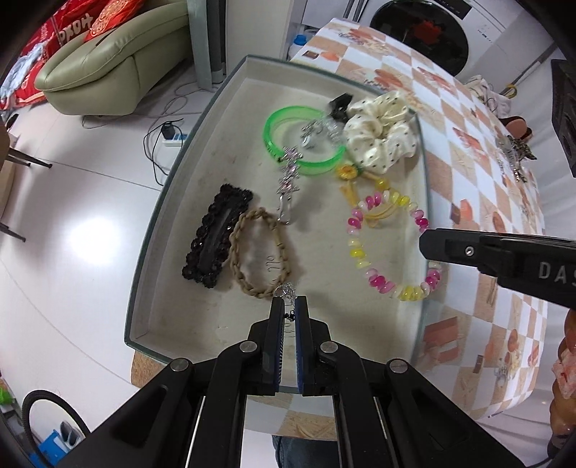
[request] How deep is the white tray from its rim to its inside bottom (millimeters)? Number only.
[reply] 26
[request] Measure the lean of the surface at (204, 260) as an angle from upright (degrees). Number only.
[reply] 86
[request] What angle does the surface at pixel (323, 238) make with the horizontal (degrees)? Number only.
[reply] 0
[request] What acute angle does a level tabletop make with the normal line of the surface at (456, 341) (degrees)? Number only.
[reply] 90
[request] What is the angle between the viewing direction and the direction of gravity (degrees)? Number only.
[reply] 18
